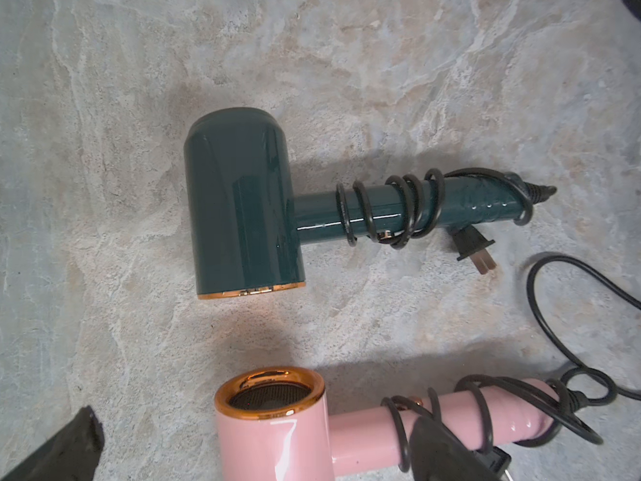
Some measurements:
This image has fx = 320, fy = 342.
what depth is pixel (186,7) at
approximately 25.6 centimetres
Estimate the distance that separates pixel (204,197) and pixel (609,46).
approximately 35.3 centimetres
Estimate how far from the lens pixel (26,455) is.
approximately 20.8 centimetres
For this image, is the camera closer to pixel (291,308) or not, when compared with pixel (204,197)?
no
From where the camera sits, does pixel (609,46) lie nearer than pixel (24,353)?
no
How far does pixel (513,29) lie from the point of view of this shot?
approximately 30.9 centimetres
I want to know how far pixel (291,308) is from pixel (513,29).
approximately 28.4 centimetres
